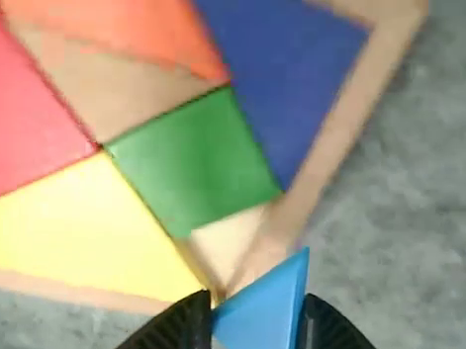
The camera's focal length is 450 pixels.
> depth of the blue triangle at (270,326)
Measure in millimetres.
Somewhere near 116 mm.
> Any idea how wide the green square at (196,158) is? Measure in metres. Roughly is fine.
Approximately 0.04 m.
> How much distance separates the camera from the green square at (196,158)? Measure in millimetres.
I'd say 125 mm.
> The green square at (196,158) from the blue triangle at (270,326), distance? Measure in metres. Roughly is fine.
roughly 0.05 m
